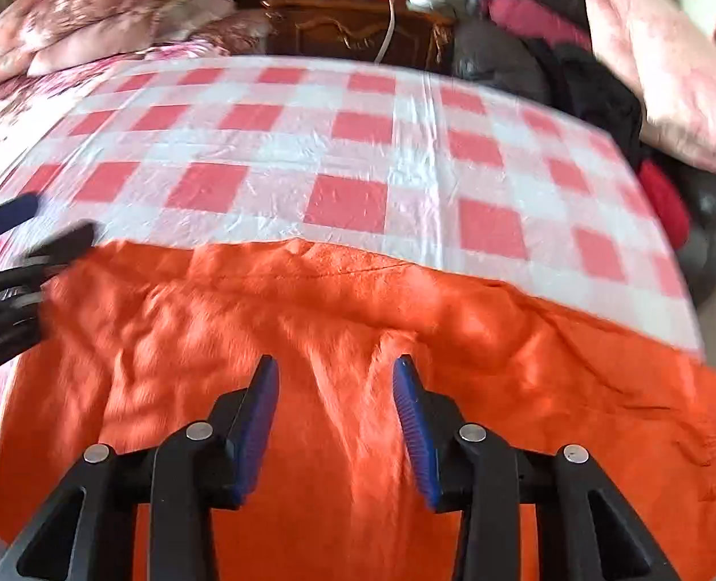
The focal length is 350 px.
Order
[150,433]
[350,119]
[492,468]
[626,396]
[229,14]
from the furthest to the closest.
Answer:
[229,14], [350,119], [626,396], [150,433], [492,468]

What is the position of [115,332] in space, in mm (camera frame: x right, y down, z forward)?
(-135, 25, 163)

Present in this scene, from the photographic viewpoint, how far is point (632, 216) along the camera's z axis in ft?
0.980

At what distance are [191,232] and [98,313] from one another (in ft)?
0.292

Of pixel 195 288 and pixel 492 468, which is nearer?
pixel 492 468

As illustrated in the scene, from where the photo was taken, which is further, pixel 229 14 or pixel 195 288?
pixel 229 14

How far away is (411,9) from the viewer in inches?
29.78

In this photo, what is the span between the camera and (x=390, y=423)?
151mm

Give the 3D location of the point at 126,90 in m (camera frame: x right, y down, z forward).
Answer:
(-0.316, -0.277, 0.350)

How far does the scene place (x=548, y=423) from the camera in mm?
155

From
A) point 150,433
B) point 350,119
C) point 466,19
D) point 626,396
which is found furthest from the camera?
point 466,19

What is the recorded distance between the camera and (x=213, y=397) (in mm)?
155

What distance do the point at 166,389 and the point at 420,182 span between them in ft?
0.770

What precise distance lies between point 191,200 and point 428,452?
24.5cm

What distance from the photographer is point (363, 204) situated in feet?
0.832

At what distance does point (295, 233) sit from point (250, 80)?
0.265 m

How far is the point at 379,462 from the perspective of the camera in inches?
5.68

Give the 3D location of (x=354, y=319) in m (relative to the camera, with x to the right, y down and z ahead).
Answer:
(-0.002, 0.015, 0.183)

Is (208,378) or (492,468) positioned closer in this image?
(492,468)

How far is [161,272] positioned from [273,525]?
0.154 metres

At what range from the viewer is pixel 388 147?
29.7 centimetres

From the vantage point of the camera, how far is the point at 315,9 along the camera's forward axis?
0.764 metres

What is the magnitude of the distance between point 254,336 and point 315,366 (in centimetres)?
3.4
